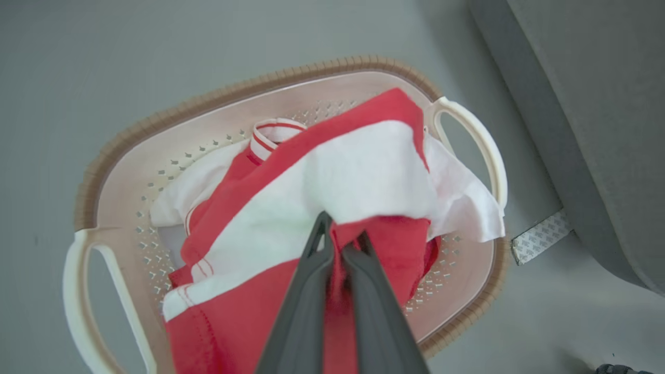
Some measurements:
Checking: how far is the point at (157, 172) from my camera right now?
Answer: It's about 0.211 metres away.
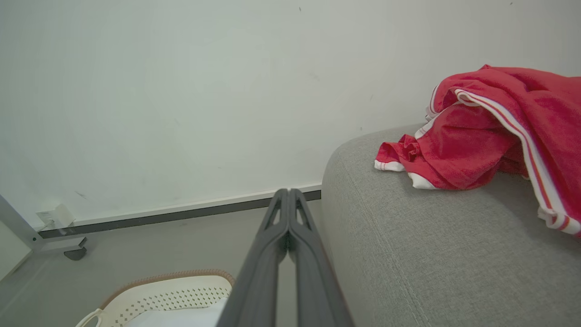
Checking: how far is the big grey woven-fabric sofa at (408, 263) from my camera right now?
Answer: It's about 0.224 metres away.
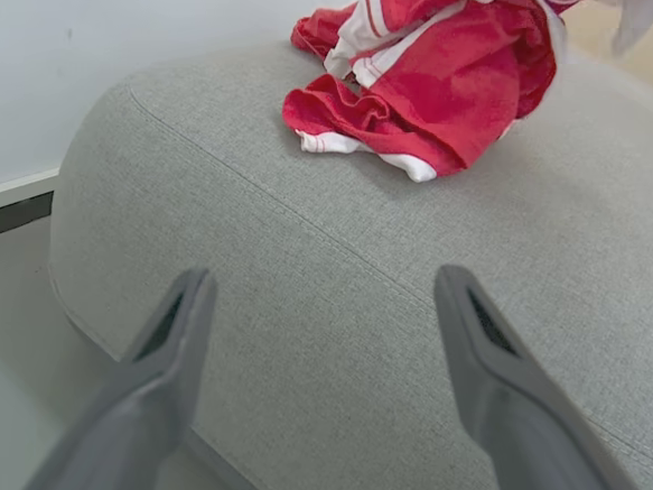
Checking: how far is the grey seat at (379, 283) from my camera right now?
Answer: It's about 0.351 metres away.
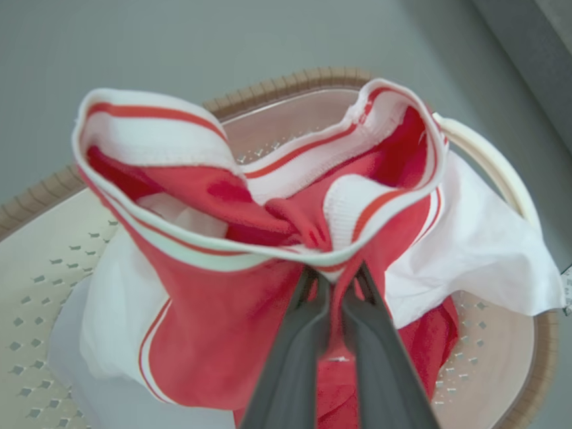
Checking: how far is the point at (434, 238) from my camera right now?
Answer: It's about 0.169 metres away.
